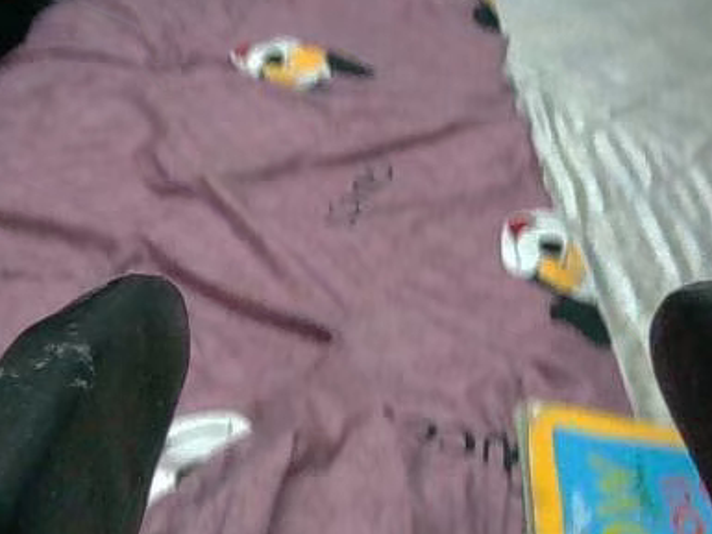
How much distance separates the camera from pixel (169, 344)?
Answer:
9.9 cm
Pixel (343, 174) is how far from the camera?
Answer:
61.3 cm
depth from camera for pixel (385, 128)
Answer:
66.4 cm
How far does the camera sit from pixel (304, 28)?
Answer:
79.4 cm
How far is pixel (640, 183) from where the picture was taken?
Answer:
70.9 cm
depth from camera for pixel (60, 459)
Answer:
6.4 cm
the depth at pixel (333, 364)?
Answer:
43.1 cm
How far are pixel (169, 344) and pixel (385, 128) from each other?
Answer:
58.2 cm
